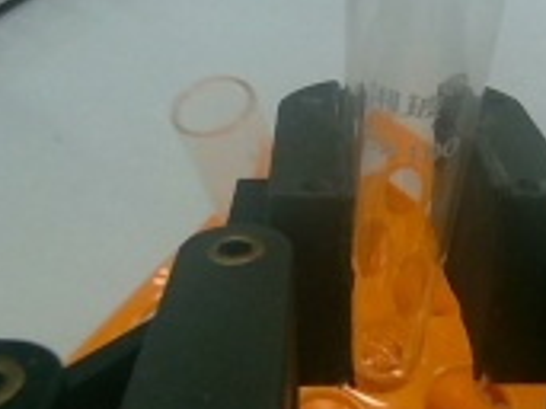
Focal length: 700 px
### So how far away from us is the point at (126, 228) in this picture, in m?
Around 0.260 m.

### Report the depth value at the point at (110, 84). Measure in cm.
About 31.5 cm from the camera.

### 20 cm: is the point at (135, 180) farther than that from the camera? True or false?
True.

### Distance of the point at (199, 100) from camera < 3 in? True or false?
False.

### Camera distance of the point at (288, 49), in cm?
The depth is 31.2 cm.

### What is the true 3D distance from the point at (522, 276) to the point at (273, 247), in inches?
Estimated: 1.1 in.

